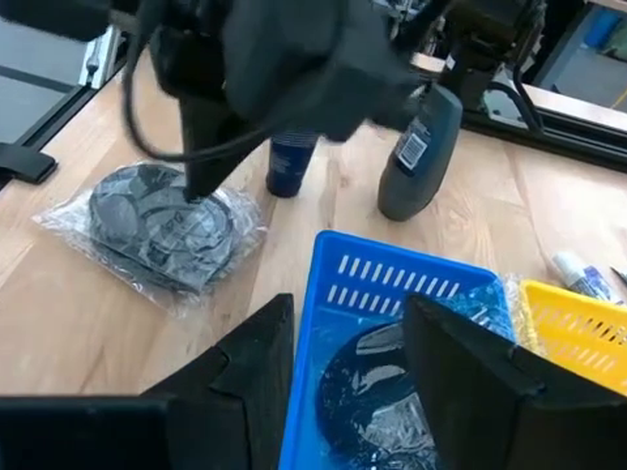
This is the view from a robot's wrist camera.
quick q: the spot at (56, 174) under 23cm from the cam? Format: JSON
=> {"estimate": false}
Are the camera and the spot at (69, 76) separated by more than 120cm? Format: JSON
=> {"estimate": true}
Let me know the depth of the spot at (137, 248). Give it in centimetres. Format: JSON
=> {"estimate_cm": 27}
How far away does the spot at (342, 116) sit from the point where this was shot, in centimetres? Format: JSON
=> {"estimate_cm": 14}
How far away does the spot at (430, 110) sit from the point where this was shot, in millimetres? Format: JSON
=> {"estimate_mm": 291}
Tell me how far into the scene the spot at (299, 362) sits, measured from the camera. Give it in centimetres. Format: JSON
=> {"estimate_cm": 19}
